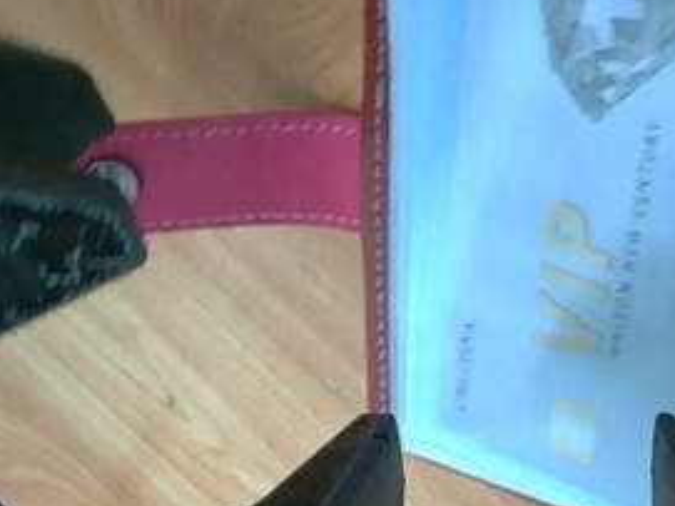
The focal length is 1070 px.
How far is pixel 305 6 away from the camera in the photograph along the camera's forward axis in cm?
18.7

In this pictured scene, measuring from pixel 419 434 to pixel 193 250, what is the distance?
0.06m

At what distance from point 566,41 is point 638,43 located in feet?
0.04

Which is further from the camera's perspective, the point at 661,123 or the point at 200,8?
the point at 200,8

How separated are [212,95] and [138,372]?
7.4cm

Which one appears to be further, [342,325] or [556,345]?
[342,325]

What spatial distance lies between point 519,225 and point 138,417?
4.98 inches

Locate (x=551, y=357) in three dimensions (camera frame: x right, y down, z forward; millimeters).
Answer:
(34, 16, 166)

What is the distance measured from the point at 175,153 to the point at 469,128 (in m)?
0.05

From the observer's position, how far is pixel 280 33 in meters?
0.19

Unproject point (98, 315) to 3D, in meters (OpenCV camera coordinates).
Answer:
(-0.052, 0.014, 0.252)

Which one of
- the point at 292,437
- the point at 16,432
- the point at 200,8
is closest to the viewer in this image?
the point at 200,8

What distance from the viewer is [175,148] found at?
0.19 metres

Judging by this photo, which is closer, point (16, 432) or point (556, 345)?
point (556, 345)

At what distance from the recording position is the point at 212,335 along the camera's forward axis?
231mm

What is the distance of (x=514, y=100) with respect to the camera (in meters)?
0.15

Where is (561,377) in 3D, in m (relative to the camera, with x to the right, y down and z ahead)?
(0.036, 0.020, 0.166)

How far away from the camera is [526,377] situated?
170mm

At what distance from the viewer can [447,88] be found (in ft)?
0.53

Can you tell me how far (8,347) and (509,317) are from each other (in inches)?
6.04

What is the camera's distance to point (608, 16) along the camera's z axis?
0.462 feet

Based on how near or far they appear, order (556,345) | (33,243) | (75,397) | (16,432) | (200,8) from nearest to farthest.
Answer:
(33,243) → (556,345) → (200,8) → (75,397) → (16,432)

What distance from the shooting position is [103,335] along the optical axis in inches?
9.96
